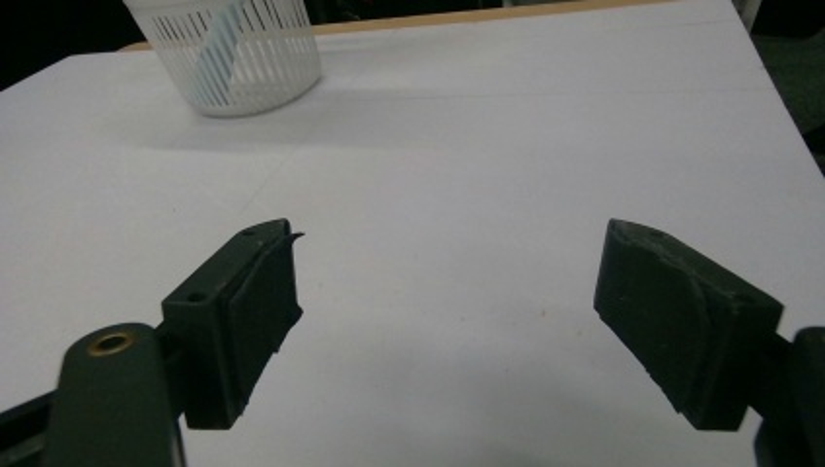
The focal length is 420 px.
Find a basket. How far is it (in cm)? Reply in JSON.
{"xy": [230, 53], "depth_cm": 29.9}
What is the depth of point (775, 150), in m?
0.201
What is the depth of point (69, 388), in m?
0.054
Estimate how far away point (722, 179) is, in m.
0.194
